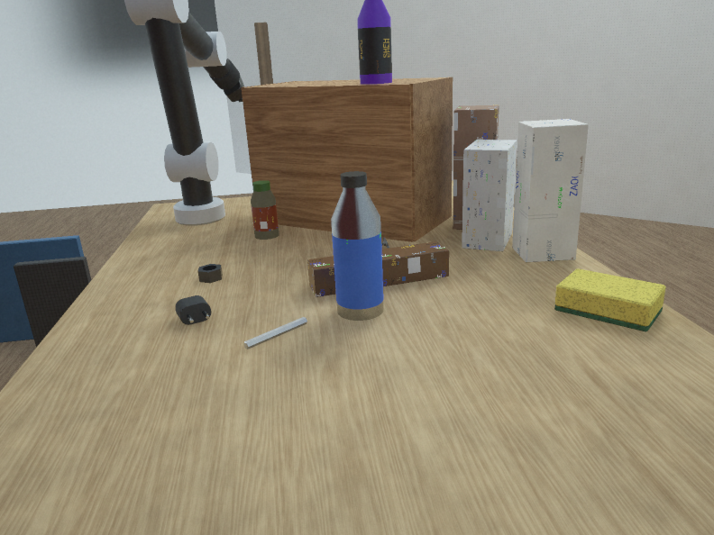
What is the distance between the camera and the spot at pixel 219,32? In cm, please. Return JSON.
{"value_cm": 129.8}
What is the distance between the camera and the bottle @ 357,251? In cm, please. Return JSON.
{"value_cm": 65.1}
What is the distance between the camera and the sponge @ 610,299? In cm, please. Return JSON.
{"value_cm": 63.5}
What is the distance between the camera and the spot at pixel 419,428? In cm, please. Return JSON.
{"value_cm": 48.4}
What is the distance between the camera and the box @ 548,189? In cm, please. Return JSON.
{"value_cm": 79.6}
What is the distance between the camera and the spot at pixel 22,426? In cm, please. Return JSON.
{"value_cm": 51.5}
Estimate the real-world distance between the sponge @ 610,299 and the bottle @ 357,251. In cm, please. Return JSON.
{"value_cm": 28.8}
